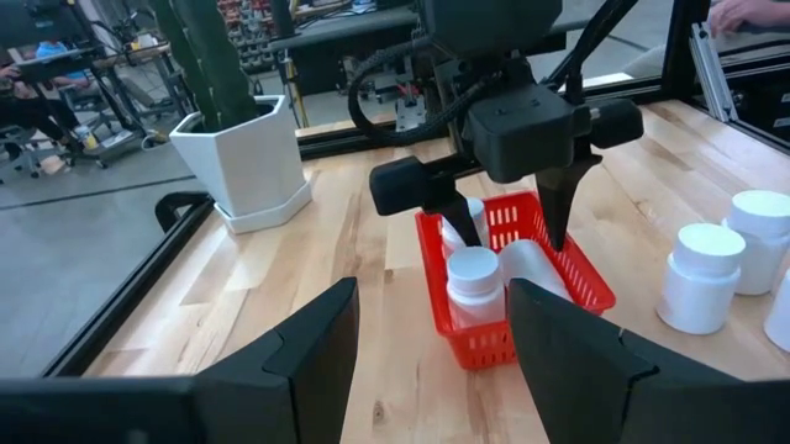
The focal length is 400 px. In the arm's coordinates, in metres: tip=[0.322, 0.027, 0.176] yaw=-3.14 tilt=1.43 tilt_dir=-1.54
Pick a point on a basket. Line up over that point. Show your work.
Basket: at (505, 223)
Going straight down, the gripper lands: below the image
Gap right in the image ≈ 0.069 m
Gap up in the image ≈ 0.257 m
Image right, in the arm's axes = (cos(yaw), sin(yaw)) = (cos(-3.14), sin(-3.14)) = (-1.000, -0.002)
Image up, in the arm's axes = (-sin(yaw), cos(yaw)) = (0.002, -1.000)
Move = gap right × image right + gap up × image up = 0.069 × (-1.000, -0.002) + 0.257 × (0.002, -1.000) = (-0.068, -0.257) m
Target = tip + move = (0.322, 0.027) + (-0.068, -0.257) = (0.254, -0.230) m
Distance to move = √((-0.068)² + (-0.257)²) = 0.266 m
Lined up already (within 0.02 m)? 0.266 ≥ 0.02, so no
